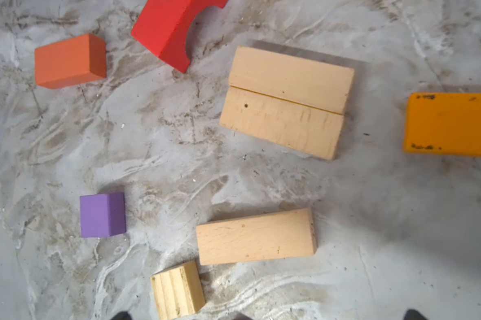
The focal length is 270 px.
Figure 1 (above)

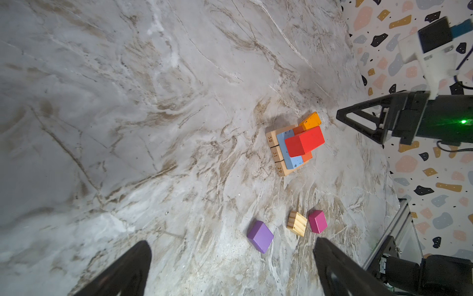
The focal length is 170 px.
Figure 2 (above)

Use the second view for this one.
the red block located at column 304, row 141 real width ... 3.2 centimetres
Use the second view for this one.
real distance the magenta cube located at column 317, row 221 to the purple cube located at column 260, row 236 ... 13.6 centimetres
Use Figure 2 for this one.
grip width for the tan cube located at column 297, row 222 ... 3.4 centimetres
